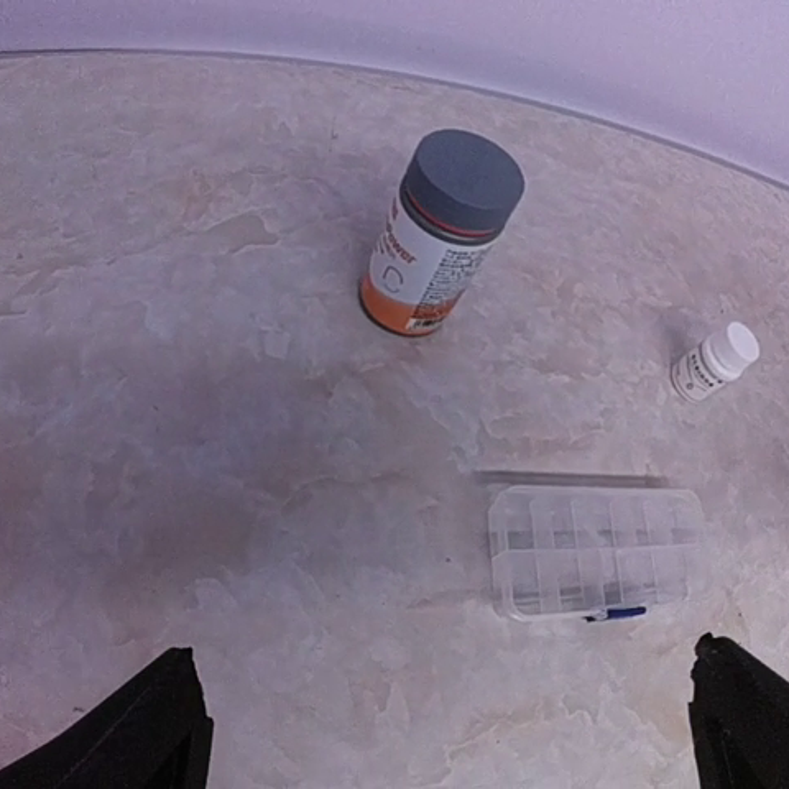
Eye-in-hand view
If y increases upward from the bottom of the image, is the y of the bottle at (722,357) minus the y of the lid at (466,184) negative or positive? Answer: negative
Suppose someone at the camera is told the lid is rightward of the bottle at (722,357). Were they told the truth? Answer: no
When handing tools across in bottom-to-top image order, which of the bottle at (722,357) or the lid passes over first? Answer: the bottle
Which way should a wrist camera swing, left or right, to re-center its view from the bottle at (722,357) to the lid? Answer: left
